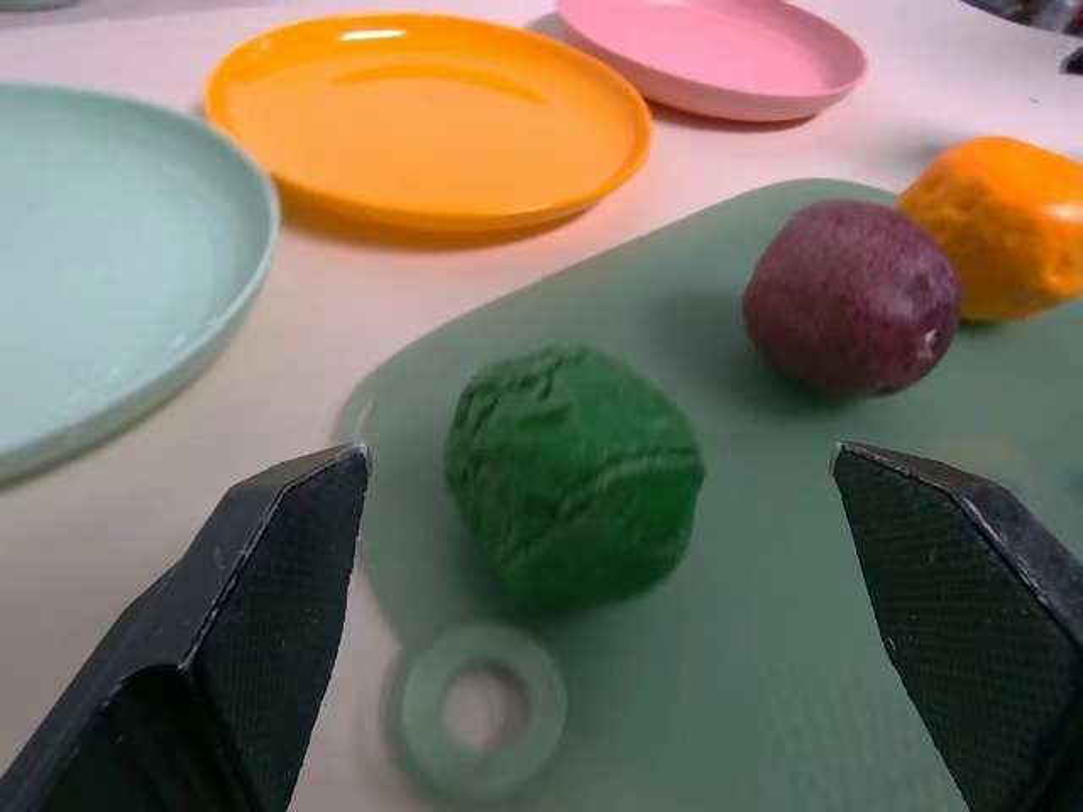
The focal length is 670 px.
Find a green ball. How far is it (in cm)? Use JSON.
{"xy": [572, 466], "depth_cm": 12.9}
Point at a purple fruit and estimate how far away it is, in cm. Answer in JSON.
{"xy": [852, 295], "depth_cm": 18.3}
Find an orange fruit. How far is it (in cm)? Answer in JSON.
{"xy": [999, 202], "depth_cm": 22.1}
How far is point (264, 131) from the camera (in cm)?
28.3
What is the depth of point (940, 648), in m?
0.076
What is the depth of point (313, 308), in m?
0.224
